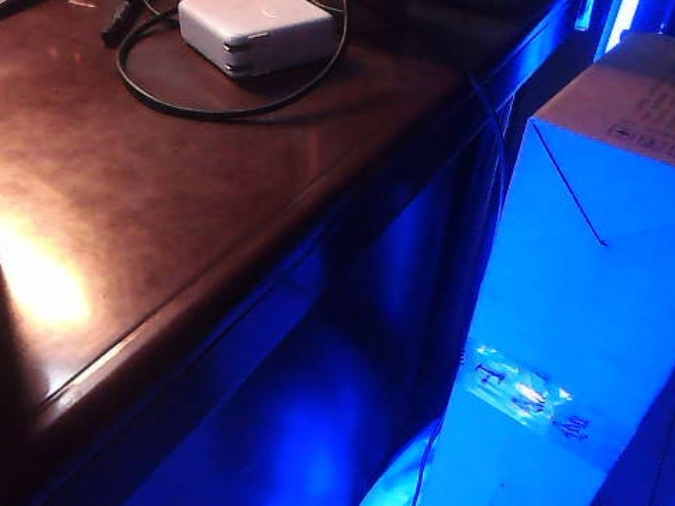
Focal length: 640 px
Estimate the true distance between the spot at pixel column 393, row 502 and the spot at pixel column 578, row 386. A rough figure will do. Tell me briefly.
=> approx 0.57 metres
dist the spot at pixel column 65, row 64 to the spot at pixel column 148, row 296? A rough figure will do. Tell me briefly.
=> That's roughly 0.24 metres.
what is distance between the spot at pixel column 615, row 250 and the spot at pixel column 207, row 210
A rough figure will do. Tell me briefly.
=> Just about 0.21 metres.
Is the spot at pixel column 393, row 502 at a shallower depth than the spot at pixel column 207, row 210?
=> No.
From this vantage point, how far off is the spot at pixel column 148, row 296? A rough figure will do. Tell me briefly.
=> Around 0.26 metres.
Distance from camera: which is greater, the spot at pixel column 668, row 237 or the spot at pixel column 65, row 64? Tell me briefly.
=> The spot at pixel column 65, row 64 sits farther back.
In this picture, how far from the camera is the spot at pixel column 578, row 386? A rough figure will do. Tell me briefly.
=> About 0.39 metres from the camera.
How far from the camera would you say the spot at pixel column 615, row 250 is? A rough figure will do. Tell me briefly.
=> I'd say 0.33 metres.
